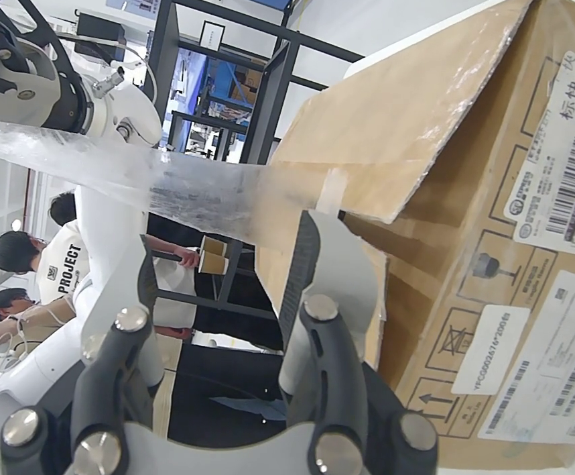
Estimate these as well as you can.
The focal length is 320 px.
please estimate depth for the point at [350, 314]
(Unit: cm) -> The camera is 8.8 centimetres from the point at [350, 314].
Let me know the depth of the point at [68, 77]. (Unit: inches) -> Roughly 9.4 inches from the viewpoint.
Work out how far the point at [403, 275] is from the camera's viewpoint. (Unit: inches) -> 7.4 inches.
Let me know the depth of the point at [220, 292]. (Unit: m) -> 0.948 metres, roughly.
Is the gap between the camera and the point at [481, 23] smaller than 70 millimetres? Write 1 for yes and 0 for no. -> 0
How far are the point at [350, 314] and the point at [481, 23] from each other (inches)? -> 6.6 inches
